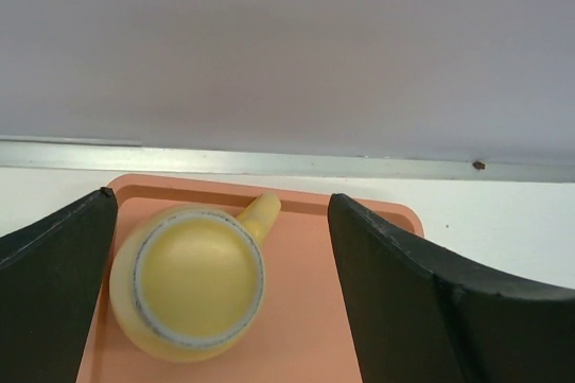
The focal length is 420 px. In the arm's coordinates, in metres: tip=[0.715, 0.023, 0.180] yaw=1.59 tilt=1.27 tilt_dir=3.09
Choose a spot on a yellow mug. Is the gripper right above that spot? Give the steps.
Yellow mug: at (187, 273)
Spot straight below the gripper: (201, 224)
Error right in the image: about -0.006 m
Error up in the image: about -0.022 m
Image right, in the arm's axes = (cos(yaw), sin(yaw)) = (cos(1.59), sin(1.59)) = (-0.019, 1.000)
Image up, in the arm's axes = (-sin(yaw), cos(yaw)) = (-1.000, -0.019)
Move = error right * image right + error up * image up = -0.006 * (-0.019, 1.000) + (-0.022) * (-1.000, -0.019) = (0.022, -0.006) m
Target = tip + move = (0.715, 0.023) + (0.022, -0.006) = (0.737, 0.017) m
Distance to move = sqrt(0.022^2 + (-0.006)^2) = 0.023 m
Lined up (within 0.02 m)? 0.023 >= 0.02, so no
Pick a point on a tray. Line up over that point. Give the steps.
Tray: at (295, 355)
Spot straight below the gripper: (201, 224)
Error right in the image: about 0.079 m
Error up in the image: about -0.062 m
Image right, in the arm's axes = (cos(yaw), sin(yaw)) = (cos(1.59), sin(1.59)) = (-0.019, 1.000)
Image up, in the arm's axes = (-sin(yaw), cos(yaw)) = (-1.000, -0.019)
Move = error right * image right + error up * image up = 0.079 * (-0.019, 1.000) + (-0.062) * (-1.000, -0.019) = (0.060, 0.080) m
Target = tip + move = (0.715, 0.023) + (0.060, 0.080) = (0.775, 0.103) m
Distance to move = sqrt(0.060^2 + 0.080^2) = 0.100 m
Lined up to begin with (within 0.02 m)? 0.100 >= 0.02, so no
